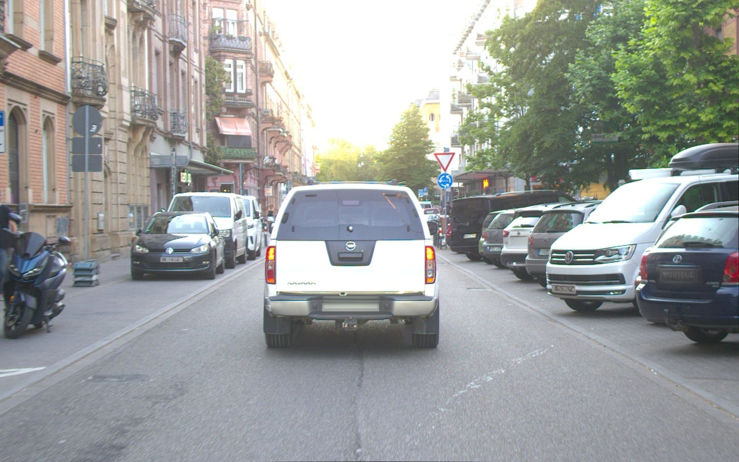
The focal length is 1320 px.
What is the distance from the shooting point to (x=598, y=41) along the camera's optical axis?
47775 millimetres

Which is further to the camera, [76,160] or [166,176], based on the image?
[166,176]

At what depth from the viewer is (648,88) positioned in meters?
36.7

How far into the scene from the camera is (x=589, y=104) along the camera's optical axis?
4902cm

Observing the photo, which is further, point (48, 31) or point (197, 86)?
point (197, 86)

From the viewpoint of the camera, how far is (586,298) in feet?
60.8

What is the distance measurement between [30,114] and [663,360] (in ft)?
60.7

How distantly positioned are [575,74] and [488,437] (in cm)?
3919

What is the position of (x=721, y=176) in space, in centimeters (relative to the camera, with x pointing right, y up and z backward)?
(508, 72, -1894)

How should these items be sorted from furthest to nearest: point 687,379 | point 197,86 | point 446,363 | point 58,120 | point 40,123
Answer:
1. point 197,86
2. point 58,120
3. point 40,123
4. point 446,363
5. point 687,379

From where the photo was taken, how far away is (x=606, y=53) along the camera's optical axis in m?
47.1

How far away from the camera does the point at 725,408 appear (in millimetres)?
10148

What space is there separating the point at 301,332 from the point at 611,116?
101 feet

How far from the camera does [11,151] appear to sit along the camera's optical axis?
23073 millimetres

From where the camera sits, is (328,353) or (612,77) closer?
(328,353)

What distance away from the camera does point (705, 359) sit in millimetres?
13048

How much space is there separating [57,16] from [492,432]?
79.6 ft

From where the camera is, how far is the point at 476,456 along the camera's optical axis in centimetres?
818

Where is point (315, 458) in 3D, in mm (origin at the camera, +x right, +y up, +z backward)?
(-319, -1421, -8120)

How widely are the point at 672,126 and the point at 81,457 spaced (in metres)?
30.9

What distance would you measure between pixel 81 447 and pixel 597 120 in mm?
39746

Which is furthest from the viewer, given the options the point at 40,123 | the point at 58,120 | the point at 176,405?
the point at 58,120

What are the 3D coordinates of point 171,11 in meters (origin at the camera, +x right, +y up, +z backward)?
(-7.06, 7.71, -47.65)
